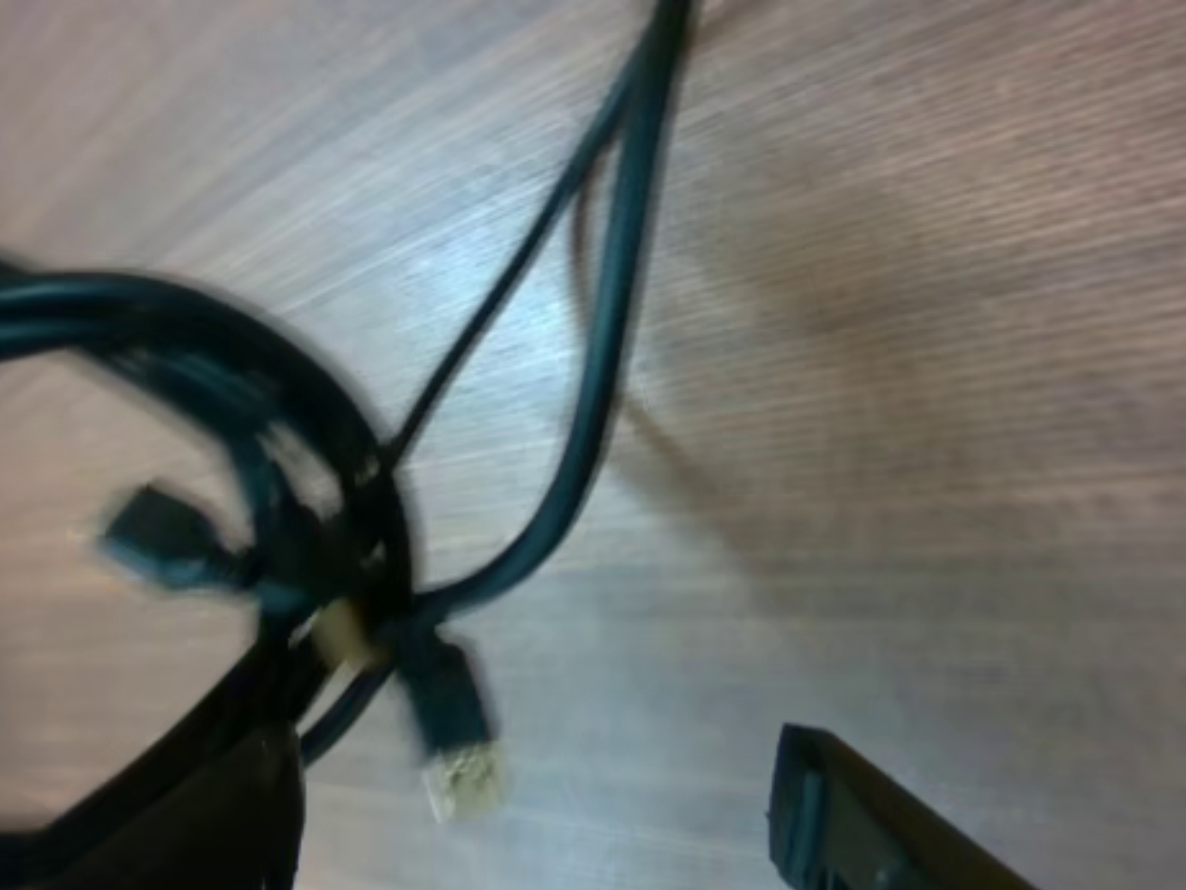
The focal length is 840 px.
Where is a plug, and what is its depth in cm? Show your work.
Location: (430, 659)
Endpoints: (418, 732), (488, 713)
Span in pixels = sqrt((488 - 418)^2 + (732 - 713)^2) = 73 px
Physical span ≈ 1.3 cm
Distance from the camera = focal length * physical span / span in pixels = 840 * 1.3 / 73 = 15.0 cm
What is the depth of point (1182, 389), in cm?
15.7
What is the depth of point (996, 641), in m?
0.183
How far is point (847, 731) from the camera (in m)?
0.205
